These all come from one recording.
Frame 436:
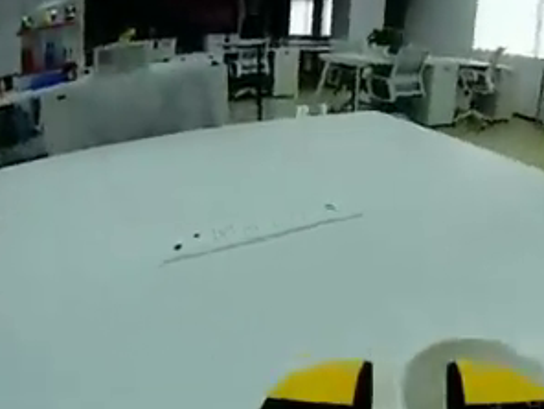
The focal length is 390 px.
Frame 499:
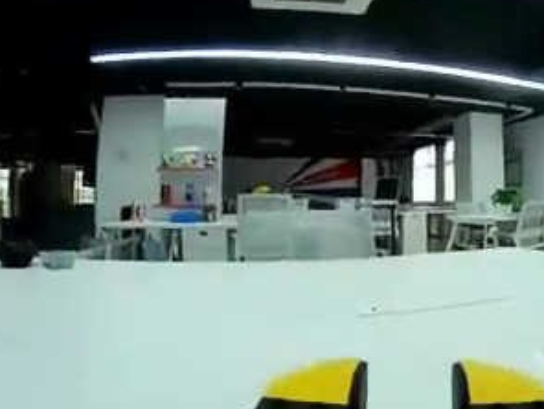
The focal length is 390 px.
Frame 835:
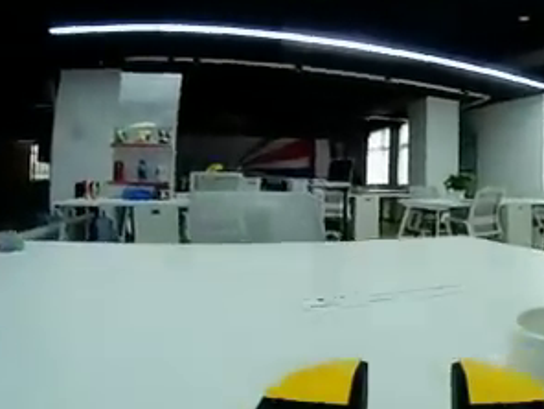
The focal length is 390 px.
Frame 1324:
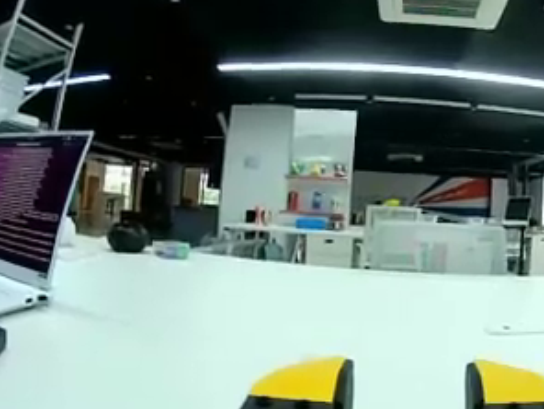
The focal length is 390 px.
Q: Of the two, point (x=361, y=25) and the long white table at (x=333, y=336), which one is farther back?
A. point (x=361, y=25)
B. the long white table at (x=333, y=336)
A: A.
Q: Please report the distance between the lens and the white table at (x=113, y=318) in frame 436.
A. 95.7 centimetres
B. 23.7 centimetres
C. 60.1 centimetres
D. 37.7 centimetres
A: D.
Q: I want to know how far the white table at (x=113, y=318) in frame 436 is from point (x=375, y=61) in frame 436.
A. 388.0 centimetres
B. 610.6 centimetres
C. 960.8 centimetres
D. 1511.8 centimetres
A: A.
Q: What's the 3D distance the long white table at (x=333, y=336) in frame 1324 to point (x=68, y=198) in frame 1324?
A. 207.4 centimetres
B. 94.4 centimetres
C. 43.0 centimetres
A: C.
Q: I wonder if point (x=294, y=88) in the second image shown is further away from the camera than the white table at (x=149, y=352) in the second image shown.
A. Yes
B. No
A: A.
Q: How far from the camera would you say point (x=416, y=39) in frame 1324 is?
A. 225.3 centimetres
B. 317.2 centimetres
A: B.
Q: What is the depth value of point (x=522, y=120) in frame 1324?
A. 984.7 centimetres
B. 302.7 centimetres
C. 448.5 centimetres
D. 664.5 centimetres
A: C.
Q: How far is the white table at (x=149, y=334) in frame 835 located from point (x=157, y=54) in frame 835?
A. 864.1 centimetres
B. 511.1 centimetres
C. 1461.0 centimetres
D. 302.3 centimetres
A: B.
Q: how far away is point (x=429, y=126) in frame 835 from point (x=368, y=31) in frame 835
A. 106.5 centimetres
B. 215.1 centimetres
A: B.
